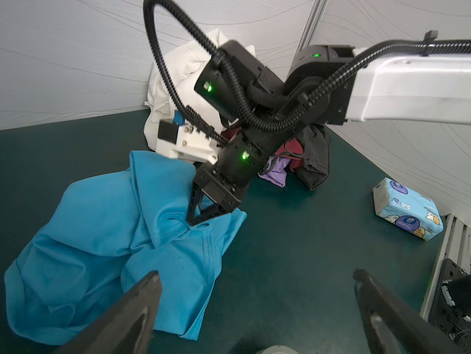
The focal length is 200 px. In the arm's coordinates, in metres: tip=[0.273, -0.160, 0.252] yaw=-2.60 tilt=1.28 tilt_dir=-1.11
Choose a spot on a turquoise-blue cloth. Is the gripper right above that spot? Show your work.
Turquoise-blue cloth: pixel (118, 232)
Spot straight below the gripper: (205, 353)
Offset right in the image ≈ -0.134 m
Offset up in the image ≈ 0.098 m
Image right, in the arm's axes = (cos(yaw), sin(yaw)) = (cos(-2.60), sin(-2.60)) = (-0.857, -0.516)
Image up, in the arm's axes = (-sin(yaw), cos(yaw)) = (0.516, -0.857)
Move = offset right * image right + offset up * image up = -0.134 * (-0.857, -0.516) + 0.098 * (0.516, -0.857) = (0.165, -0.015) m
Goal = tip + move = (0.273, -0.160) + (0.165, -0.015) = (0.438, -0.175) m
Length of the move = sqrt(0.165^2 + (-0.015)^2) = 0.166 m
Lined up (within 0.02 m)? 0.166 >= 0.02, so no
